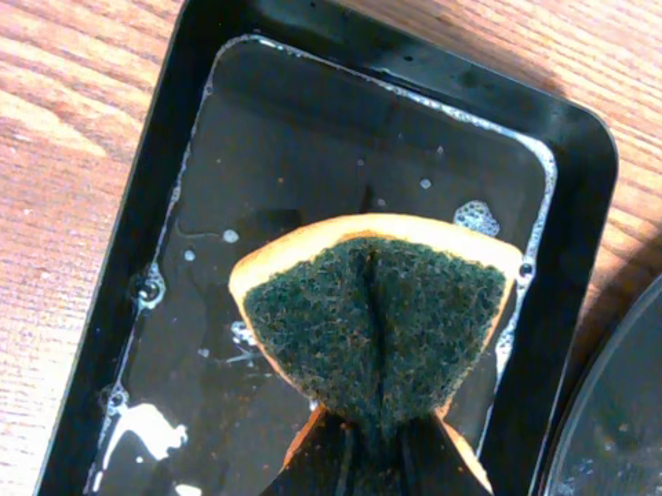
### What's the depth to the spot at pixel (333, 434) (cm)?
7.0 centimetres

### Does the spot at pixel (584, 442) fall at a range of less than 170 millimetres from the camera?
no

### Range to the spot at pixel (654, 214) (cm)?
23.3 centimetres

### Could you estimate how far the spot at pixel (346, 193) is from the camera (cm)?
20.6 centimetres

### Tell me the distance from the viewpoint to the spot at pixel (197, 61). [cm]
18.4 centimetres

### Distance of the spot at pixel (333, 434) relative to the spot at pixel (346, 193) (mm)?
146 millimetres

